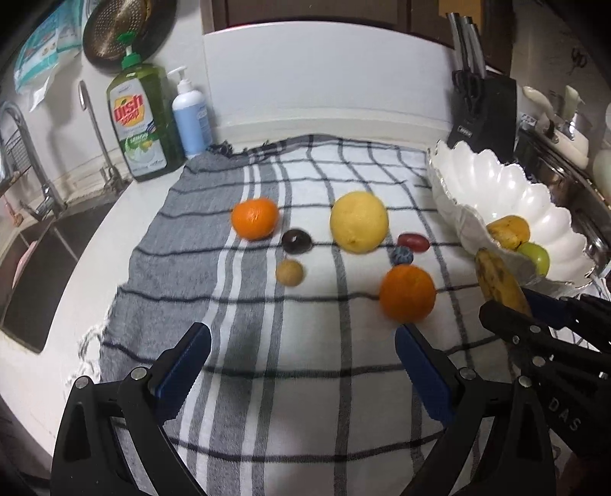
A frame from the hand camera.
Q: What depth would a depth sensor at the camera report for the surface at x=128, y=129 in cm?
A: 26.8 cm
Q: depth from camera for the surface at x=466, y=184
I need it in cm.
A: 28.9 cm
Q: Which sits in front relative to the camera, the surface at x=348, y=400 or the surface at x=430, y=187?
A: the surface at x=348, y=400
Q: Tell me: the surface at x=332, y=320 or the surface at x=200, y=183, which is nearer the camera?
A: the surface at x=332, y=320
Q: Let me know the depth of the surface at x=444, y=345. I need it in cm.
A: 15.6 cm
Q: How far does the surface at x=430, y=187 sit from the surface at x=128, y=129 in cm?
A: 50.1 cm
